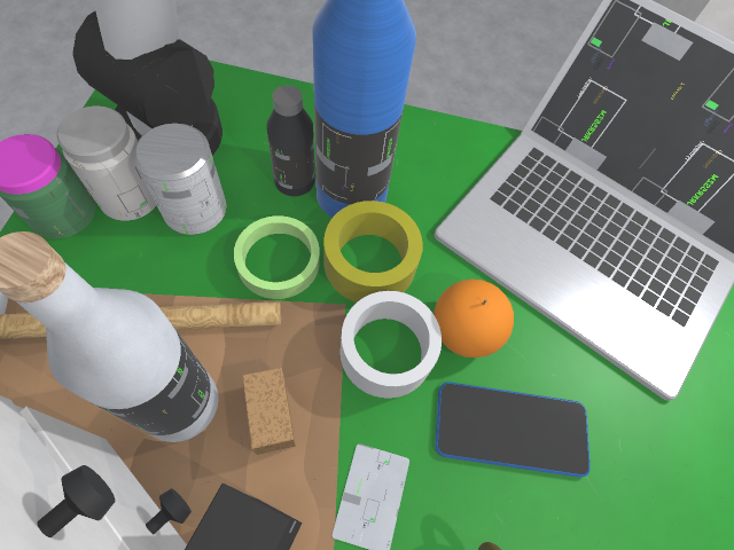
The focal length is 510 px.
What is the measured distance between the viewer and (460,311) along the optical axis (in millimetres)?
497

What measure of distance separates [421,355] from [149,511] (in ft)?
0.955

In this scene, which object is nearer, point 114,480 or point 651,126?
point 114,480

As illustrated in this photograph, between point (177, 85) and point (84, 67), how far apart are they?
0.330 feet

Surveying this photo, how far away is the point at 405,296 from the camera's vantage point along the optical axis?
523mm

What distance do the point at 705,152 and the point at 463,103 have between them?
1183mm

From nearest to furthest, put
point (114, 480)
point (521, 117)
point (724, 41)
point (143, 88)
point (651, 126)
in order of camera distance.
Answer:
point (114, 480) → point (143, 88) → point (724, 41) → point (651, 126) → point (521, 117)

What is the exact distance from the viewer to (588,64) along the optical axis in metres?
0.614

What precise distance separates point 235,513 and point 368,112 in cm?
33.4

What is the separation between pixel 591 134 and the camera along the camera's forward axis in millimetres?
642

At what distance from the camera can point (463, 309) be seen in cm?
49.6

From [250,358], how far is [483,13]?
72.03 inches

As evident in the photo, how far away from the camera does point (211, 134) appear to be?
62.0cm

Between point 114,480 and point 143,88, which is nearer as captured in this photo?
point 114,480

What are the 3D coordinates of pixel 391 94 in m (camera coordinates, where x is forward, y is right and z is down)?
(0.445, 0.022, -0.158)

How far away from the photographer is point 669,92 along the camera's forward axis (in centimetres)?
58.3

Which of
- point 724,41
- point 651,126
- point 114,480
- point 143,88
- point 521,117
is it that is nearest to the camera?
point 114,480

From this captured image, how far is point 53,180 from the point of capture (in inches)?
20.17

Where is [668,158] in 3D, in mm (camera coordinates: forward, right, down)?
(609, 362, -140)

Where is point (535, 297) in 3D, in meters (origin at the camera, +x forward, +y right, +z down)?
(0.575, 0.191, 0.025)

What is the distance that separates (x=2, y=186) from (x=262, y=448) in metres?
0.354

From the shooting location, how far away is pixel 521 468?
496mm

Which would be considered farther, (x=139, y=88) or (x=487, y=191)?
(x=487, y=191)
